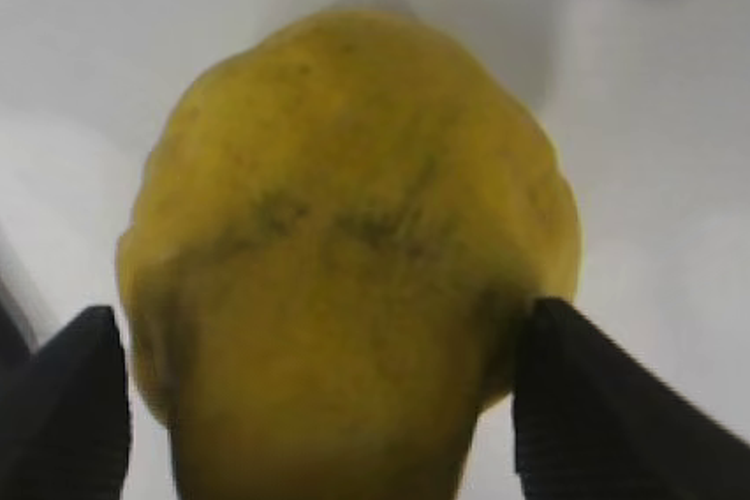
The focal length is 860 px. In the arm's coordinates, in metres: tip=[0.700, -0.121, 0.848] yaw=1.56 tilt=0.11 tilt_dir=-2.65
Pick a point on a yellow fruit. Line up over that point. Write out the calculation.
Yellow fruit: at (352, 213)
Where the gripper would land: (315, 327)
Offset right in the image ≈ 0.005 m
Offset up in the image ≈ 0.022 m
Image right, in the arm's axes = (cos(yaw), sin(yaw)) = (cos(1.56), sin(1.56)) = (0.011, 1.000)
Image up, in the arm's axes = (-sin(yaw), cos(yaw)) = (-1.000, 0.011)
Move = offset right · image right + offset up · image up = 0.005 · (0.011, 1.000) + 0.022 · (-1.000, 0.011) = (-0.022, 0.005) m
Goal = tip + move = (0.700, -0.121) + (-0.022, 0.005) = (0.678, -0.116) m
Length of the move = √((-0.022)² + 0.005²) = 0.023 m
Lined up before moving (within 0.02 m)? 0.023 ≥ 0.02, so no
